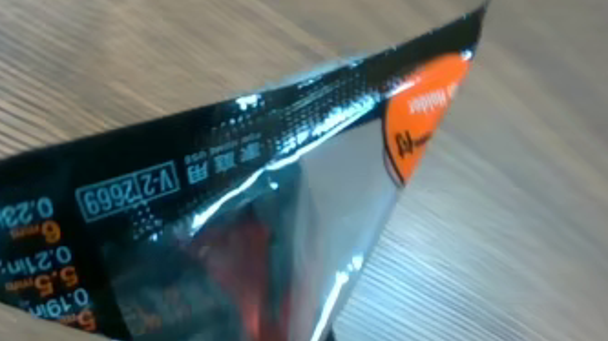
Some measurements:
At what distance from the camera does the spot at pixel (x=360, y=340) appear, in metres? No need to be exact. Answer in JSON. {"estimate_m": 0.24}
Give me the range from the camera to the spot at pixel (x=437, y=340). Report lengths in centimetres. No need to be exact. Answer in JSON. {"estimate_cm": 26}
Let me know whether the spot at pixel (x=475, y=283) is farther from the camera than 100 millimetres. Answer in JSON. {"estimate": true}
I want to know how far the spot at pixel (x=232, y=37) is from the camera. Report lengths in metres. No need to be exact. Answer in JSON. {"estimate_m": 0.19}
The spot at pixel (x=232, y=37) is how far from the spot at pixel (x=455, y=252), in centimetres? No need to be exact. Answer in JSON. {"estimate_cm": 13}
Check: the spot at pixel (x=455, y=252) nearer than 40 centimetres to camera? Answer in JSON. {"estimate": true}
